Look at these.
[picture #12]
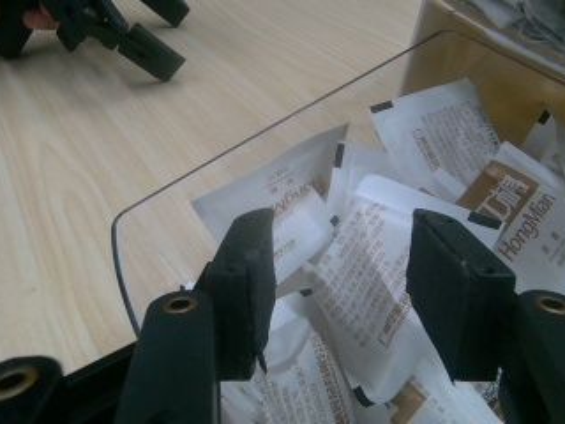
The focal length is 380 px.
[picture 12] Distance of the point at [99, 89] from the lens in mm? about 282mm
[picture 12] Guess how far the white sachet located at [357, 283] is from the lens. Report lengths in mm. about 113mm
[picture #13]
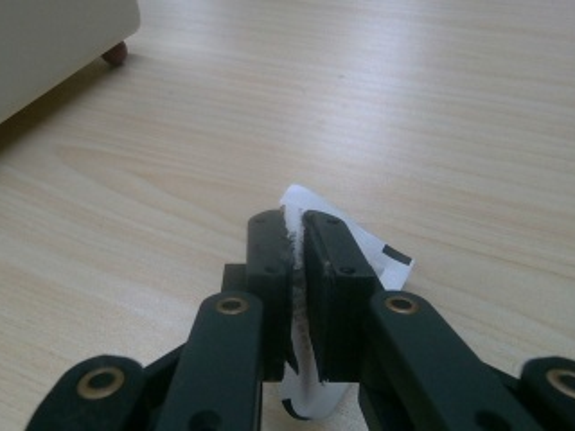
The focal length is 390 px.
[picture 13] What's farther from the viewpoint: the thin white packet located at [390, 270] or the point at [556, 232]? the point at [556, 232]
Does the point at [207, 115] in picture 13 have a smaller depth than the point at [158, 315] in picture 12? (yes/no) no
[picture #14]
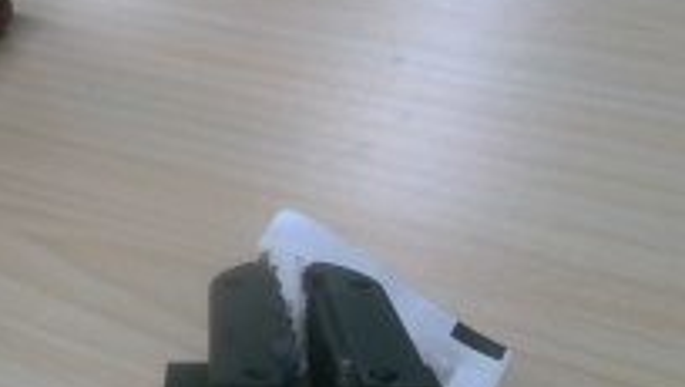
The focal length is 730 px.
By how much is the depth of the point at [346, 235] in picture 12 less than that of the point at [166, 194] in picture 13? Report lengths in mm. 45mm
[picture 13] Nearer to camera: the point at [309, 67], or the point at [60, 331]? the point at [60, 331]
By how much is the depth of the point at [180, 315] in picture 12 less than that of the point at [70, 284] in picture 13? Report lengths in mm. 70mm
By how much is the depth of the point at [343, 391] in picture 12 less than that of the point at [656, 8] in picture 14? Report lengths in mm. 192mm
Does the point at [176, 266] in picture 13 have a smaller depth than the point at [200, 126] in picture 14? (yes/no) yes
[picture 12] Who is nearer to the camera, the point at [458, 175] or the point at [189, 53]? the point at [458, 175]
